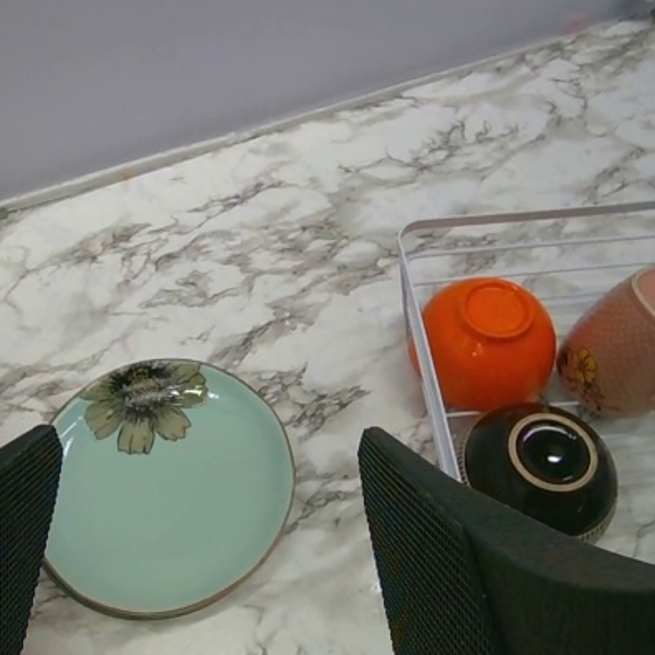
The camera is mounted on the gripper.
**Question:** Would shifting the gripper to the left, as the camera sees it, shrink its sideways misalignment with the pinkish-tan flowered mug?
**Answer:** No.

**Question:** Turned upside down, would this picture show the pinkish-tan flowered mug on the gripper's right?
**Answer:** No.

